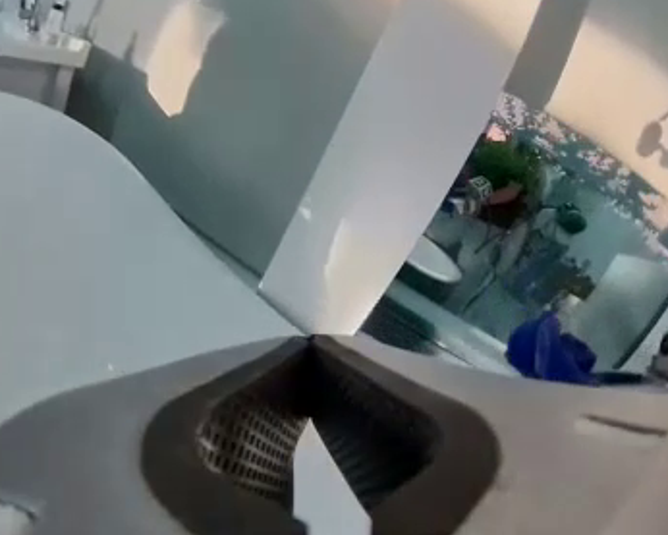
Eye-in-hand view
Give an estimate of the distance between the surface at 130,184 and the blue cloth @ 549,348. Answer in inches.
28.5 in

Give an estimate of the distance between the surface at 539,342 and the surface at 331,95. Answer in inches.
22.1 in

Give an estimate of the distance between the surface at 78,85 and the surface at 170,190. Answer in inches.
27.4 in

Give an estimate of the distance between the surface at 263,99 and the surface at 539,147. Answer in inches.
26.0 in

Do you think the surface at 130,184 or the blue cloth @ 549,348 is closer to the camera?
The blue cloth @ 549,348

the surface at 170,190 or the surface at 331,95 nearer to camera
The surface at 331,95

Which of the surface at 539,342 and the surface at 539,147 is at the front, depth-wise?
The surface at 539,342

